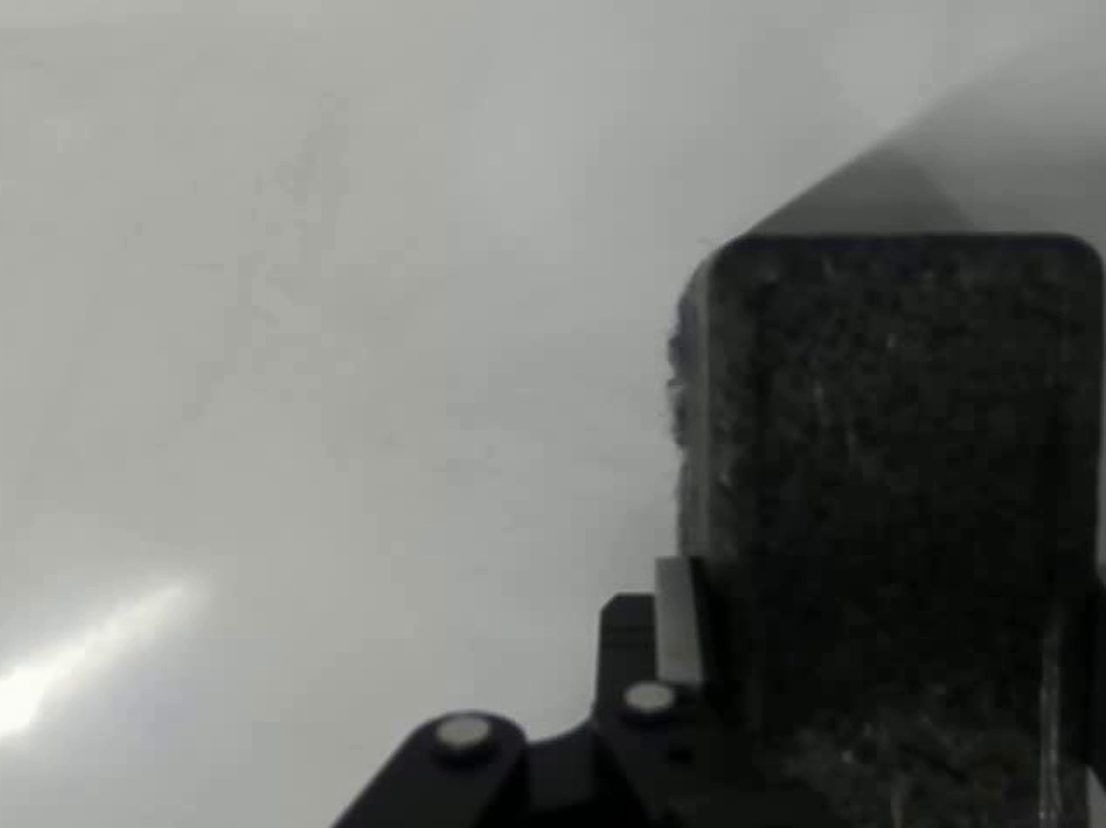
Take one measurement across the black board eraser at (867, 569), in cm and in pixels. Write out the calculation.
Physical size ≈ 4.9 cm
Endpoints: (700, 569), (1092, 569)
Apparent size = 1092 - 700 = 392 px
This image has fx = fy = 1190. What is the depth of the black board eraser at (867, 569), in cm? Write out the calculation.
Depth = focal length × physical size / apparent size = 1190 × 4.9 / 392 = 14.9 cm
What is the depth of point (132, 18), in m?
0.164
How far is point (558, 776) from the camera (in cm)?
11.9
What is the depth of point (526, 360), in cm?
17.4
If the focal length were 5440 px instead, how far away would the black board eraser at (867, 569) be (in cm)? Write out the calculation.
Depth = focal length × physical size / apparent size = 5440 × 4.9 / 392 = 68.0 cm
